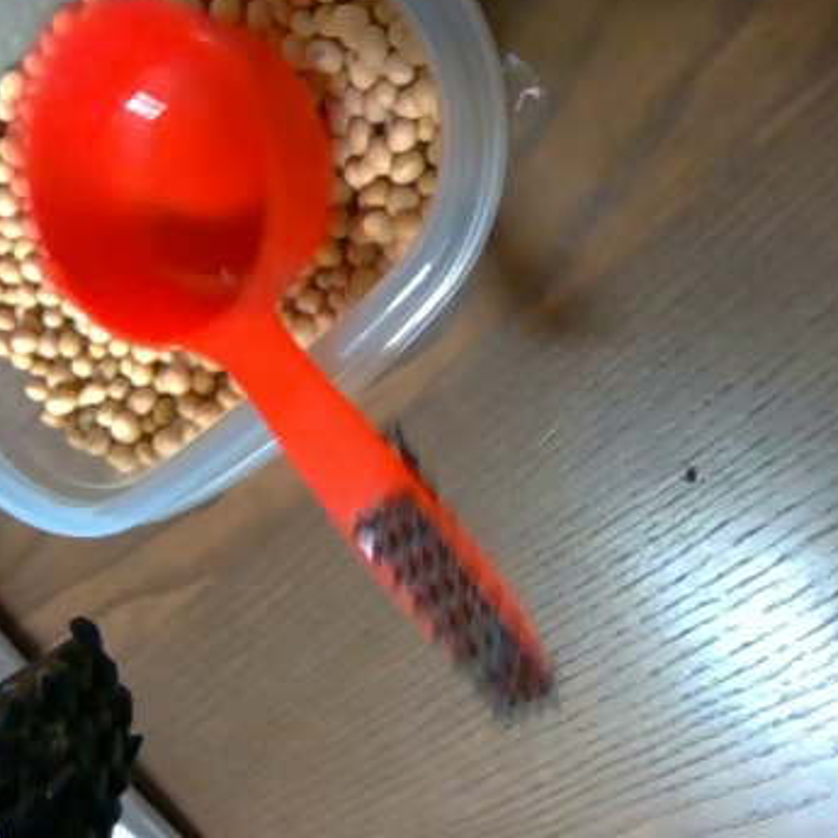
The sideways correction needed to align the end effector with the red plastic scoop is 0.060 m left.
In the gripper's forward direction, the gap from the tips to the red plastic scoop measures 0.093 m.
